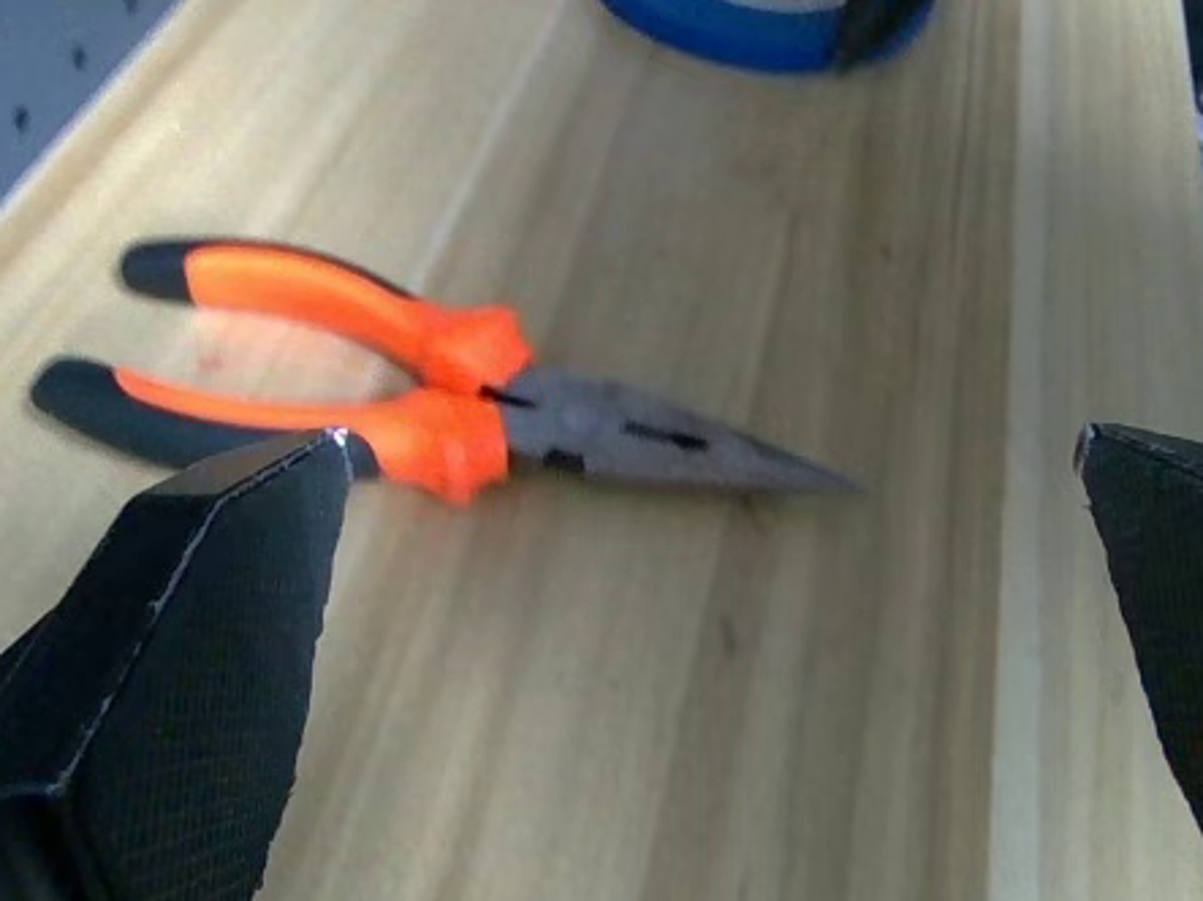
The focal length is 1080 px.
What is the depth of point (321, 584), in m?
0.097
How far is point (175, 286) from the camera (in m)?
0.229
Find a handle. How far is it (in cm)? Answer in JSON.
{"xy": [465, 351], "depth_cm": 21.6}
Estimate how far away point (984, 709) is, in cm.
20.2
